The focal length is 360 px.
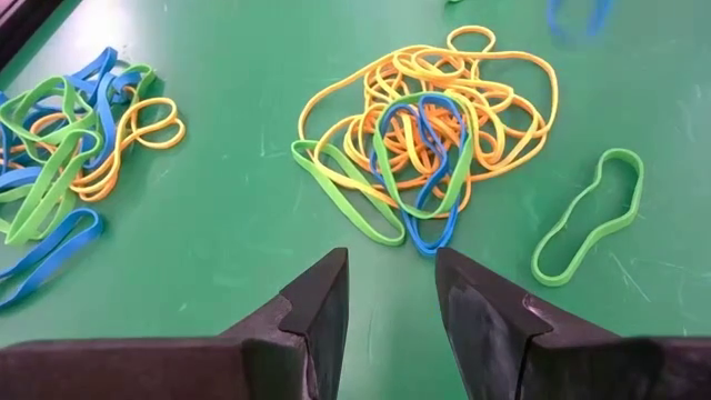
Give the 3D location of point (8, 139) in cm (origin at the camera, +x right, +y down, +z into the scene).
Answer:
(-22.7, -4.1, 23.0)

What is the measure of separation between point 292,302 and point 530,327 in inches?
1.70

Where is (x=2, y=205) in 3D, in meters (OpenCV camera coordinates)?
(-0.221, 0.001, 0.222)

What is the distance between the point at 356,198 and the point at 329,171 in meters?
0.019

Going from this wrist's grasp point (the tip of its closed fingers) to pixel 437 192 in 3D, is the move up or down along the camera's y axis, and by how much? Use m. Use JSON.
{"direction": "up", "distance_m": 0.024}

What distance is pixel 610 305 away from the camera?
14.4 centimetres

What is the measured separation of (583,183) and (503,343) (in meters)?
0.135

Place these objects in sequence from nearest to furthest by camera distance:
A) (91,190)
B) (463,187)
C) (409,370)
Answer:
(409,370), (463,187), (91,190)

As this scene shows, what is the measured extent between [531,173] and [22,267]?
0.276 metres

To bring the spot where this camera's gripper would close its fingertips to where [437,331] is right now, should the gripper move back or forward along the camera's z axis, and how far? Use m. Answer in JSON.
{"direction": "forward", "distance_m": 0.040}

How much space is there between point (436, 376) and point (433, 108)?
0.407ft

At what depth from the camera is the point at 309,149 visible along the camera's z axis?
19.8cm

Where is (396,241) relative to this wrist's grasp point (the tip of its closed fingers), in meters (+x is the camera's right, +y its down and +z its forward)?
(0.007, -0.001, 0.057)

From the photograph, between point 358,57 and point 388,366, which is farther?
point 358,57

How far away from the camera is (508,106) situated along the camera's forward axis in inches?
7.68

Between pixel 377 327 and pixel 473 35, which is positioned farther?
pixel 473 35

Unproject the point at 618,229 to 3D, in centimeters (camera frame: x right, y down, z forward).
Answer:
(11.4, 1.1, 15.7)

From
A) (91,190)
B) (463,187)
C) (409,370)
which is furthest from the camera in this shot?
(91,190)

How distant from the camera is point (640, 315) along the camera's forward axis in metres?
0.140

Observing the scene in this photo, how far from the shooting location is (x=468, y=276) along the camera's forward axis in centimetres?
8.4

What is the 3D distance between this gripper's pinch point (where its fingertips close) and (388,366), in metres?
0.060

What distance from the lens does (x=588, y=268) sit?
15.2cm

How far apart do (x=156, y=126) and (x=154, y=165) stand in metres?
0.027

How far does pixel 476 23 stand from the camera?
230mm

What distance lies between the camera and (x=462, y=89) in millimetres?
195

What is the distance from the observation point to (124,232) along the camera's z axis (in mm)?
200

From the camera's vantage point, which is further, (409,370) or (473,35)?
(473,35)
